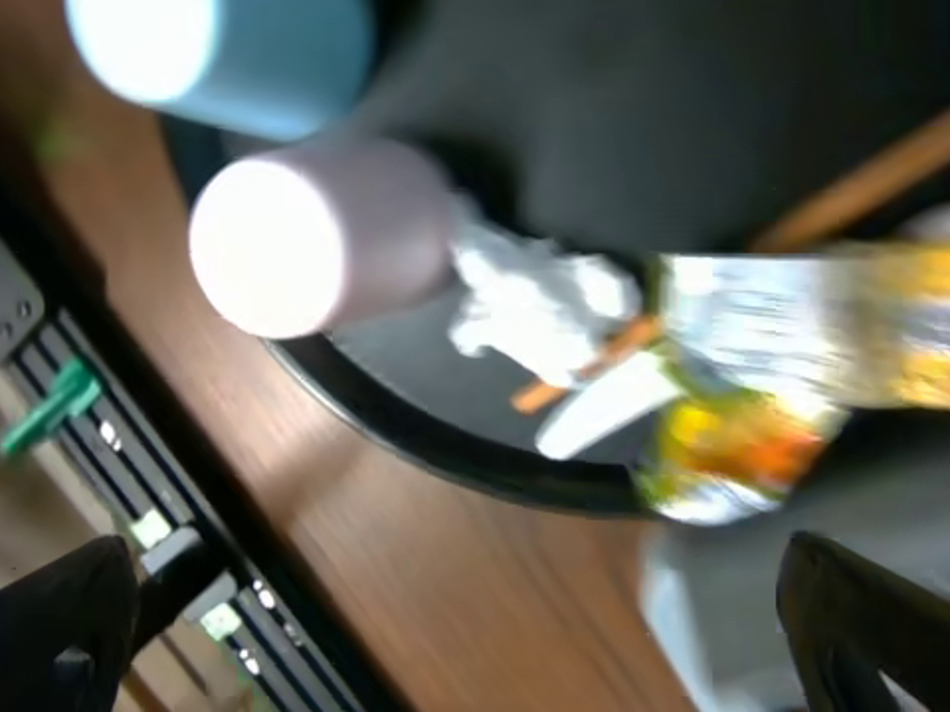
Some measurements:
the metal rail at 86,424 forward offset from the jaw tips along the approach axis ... 0.222 m
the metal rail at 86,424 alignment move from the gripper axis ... left by 0.198 m; down by 0.105 m
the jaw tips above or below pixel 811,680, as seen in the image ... above
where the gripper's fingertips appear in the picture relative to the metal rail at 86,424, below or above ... below
